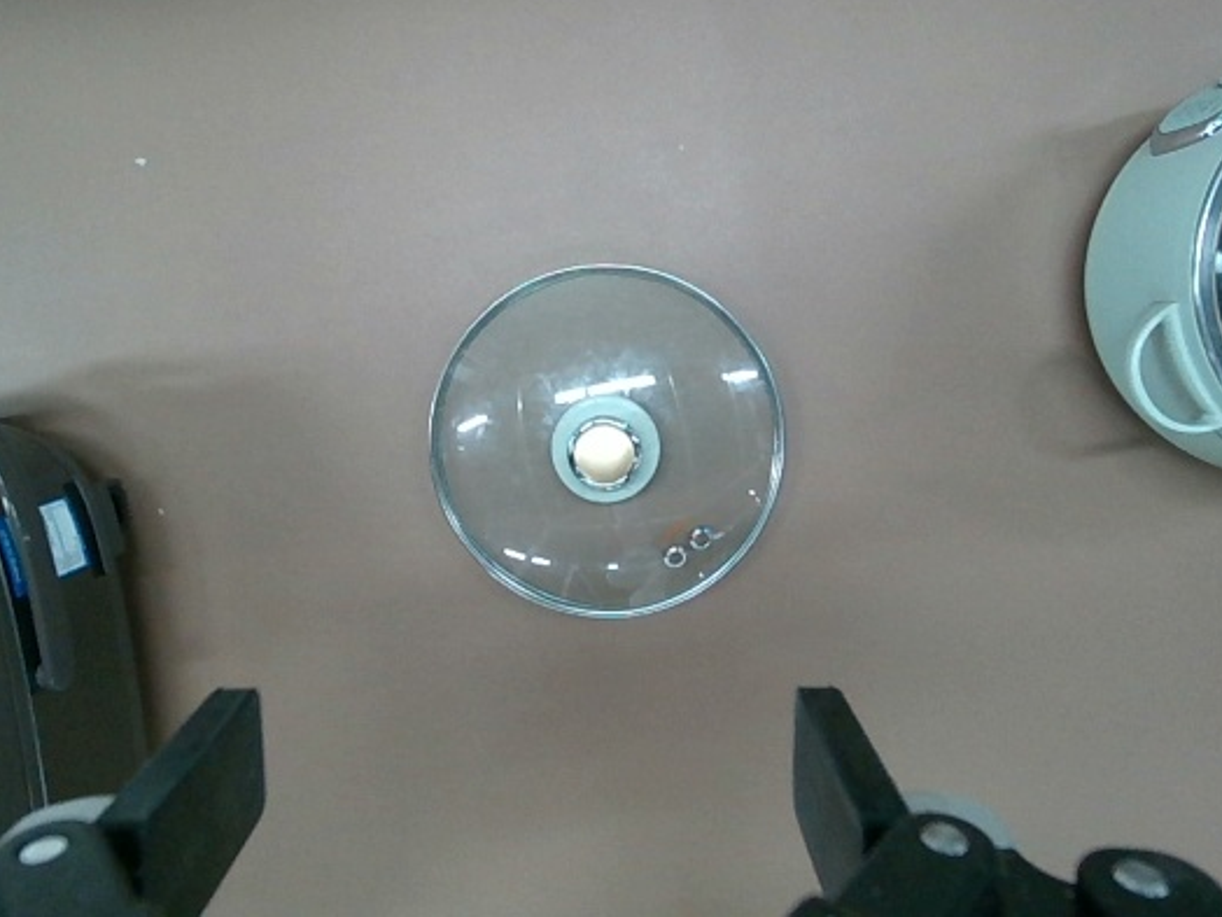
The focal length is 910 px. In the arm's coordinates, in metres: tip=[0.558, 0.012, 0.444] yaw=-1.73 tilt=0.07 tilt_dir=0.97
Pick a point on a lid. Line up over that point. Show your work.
Lid: pixel (605, 444)
Spot straight below the gripper: (613, 431)
Offset right in the picture ≈ -0.005 m
Offset up in the picture ≈ -0.009 m
Picture right, in the arm's axes = (cos(yaw), sin(yaw)) = (cos(-1.73), sin(-1.73)) = (-0.159, -0.987)
Picture up, in the arm's axes = (-sin(yaw), cos(yaw)) = (0.987, -0.159)
Move = offset right × picture right + offset up × picture up = -0.005 × (-0.159, -0.987) + (-0.009) × (0.987, -0.159) = (-0.008, 0.006) m
New position = tip + move = (0.558, 0.012) + (-0.008, 0.006) = (0.550, 0.018) m
Distance to move = √((-0.008)² + 0.006²) = 0.010 m
Already lined up (within 0.02 m)? 0.010 < 0.02, so yes
